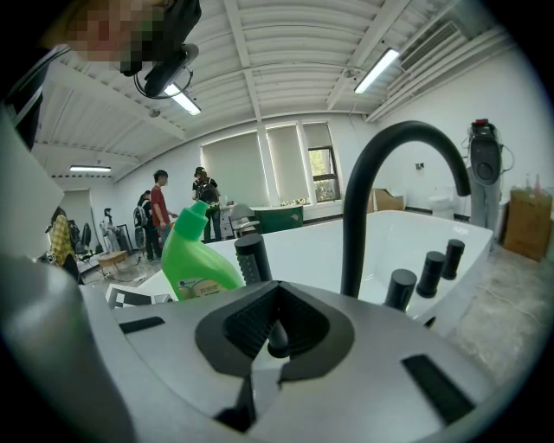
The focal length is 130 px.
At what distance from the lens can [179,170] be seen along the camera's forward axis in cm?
285.1

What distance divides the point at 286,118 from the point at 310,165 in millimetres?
1322

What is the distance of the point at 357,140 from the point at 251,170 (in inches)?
110.77

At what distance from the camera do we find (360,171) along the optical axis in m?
0.110

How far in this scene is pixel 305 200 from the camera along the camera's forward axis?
3.203 metres

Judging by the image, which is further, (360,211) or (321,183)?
(321,183)

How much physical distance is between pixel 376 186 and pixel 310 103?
261.5 centimetres

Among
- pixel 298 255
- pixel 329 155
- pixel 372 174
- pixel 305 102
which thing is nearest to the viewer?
pixel 372 174

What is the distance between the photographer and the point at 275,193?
3.050 metres

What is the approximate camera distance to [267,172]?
2958 millimetres

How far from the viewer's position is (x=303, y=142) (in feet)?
9.410

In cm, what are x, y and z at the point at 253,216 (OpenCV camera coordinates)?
(-46.1, -5.8, 234.8)

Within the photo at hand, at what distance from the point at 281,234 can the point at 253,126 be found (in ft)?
10.215

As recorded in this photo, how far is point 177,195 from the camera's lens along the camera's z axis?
9.673ft

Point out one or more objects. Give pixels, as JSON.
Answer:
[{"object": "black cylindrical handle", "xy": [249, 259]}]

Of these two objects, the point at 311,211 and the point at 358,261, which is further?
the point at 311,211

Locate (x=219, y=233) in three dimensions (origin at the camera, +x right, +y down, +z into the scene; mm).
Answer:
(-1245, 280, 2608)

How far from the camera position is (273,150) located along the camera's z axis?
9.713 ft
